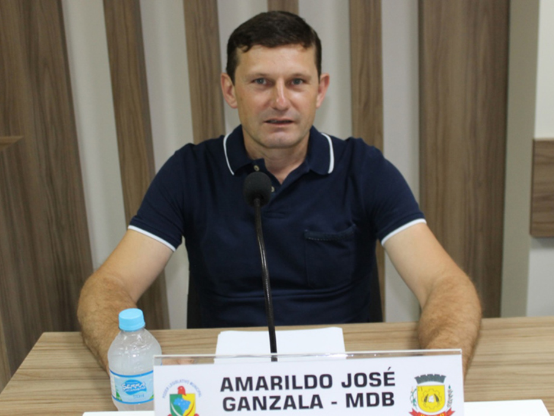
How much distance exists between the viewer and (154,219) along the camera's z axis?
1.50 metres

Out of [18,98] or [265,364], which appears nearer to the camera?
[265,364]

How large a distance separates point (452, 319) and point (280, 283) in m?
0.51

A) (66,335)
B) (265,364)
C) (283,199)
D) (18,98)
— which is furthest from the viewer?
(18,98)

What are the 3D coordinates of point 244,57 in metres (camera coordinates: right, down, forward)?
(-0.08, -0.37, 1.52)

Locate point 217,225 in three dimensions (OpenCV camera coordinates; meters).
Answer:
(-0.15, 0.04, 1.52)

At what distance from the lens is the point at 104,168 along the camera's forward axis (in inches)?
84.0

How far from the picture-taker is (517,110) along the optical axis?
6.31 ft

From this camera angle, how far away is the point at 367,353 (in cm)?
73

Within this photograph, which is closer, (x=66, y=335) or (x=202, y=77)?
(x=66, y=335)

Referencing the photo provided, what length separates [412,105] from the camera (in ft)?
6.72

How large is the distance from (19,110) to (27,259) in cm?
43

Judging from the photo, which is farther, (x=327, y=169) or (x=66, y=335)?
(x=327, y=169)

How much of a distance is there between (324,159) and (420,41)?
0.65 m

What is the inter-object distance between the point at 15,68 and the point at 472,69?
1.38 meters

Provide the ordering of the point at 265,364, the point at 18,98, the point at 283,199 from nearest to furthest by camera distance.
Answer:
the point at 265,364 < the point at 283,199 < the point at 18,98

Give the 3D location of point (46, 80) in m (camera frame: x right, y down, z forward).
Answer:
(-0.72, -0.40, 1.93)

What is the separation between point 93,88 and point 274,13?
81cm

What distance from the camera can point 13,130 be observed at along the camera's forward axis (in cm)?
179

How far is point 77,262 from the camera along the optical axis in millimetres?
2123

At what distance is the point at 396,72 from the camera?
202 cm

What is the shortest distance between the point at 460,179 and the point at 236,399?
4.93ft

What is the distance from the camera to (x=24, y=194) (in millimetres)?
1798
